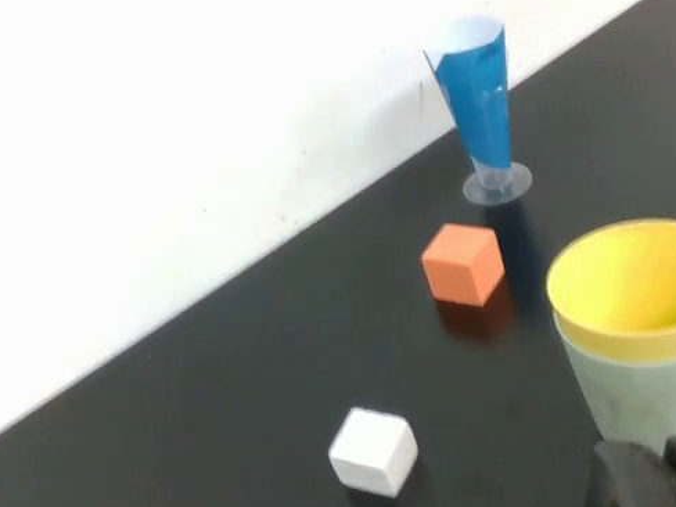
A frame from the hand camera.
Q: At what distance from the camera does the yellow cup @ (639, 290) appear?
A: The yellow cup @ (639, 290) is at a depth of 0.401 m.
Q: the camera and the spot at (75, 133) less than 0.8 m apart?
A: Yes
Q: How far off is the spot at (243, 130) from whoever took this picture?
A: Along the camera's viewing axis, the spot at (243, 130) is 0.615 m out.
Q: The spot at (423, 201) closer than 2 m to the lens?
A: Yes
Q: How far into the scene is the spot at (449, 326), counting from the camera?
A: The spot at (449, 326) appears at a camera distance of 0.532 m.
